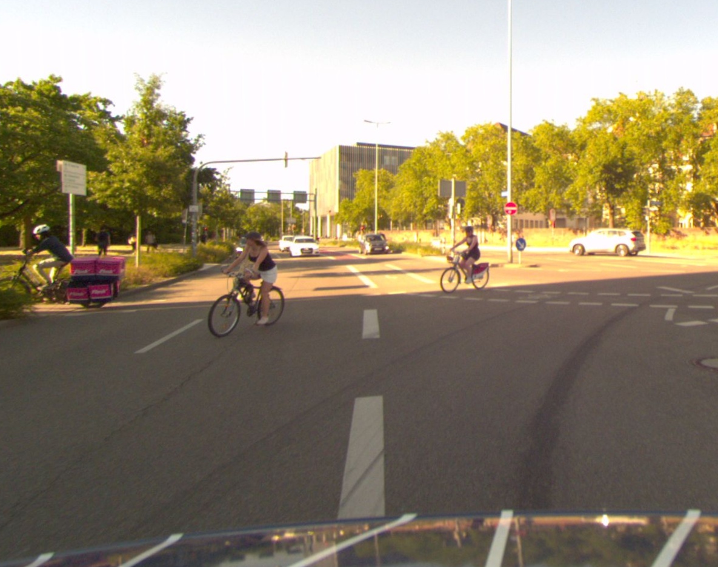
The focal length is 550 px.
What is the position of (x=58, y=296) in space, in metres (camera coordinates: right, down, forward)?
(-6.03, 0.20, 14.04)

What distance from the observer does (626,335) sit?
7.82 metres

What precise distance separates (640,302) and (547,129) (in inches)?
2421

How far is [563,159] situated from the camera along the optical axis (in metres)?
67.5

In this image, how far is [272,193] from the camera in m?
78.1

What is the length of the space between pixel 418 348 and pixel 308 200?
72.5 m

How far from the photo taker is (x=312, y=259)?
35605 millimetres

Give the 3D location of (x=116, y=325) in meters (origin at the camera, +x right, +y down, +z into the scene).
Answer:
(-4.29, 0.73, 12.23)

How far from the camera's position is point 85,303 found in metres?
13.9

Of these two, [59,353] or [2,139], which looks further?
[2,139]

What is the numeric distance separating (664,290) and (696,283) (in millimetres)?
2010

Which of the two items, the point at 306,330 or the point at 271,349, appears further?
the point at 306,330

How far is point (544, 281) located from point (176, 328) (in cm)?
1016

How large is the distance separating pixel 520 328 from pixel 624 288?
21.3 ft

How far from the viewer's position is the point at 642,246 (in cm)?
2725

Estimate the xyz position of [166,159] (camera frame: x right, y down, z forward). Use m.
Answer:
(-6.00, -4.22, 20.61)

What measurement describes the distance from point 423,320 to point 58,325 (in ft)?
23.1

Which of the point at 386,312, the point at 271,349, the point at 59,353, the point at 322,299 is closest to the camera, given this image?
the point at 271,349

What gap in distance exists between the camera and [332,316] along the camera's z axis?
38.5 ft

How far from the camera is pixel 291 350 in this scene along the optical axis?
8673 mm

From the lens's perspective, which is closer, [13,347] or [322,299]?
[13,347]

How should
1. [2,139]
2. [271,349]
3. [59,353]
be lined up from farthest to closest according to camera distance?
[2,139] > [59,353] > [271,349]

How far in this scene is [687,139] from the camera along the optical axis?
5183 cm
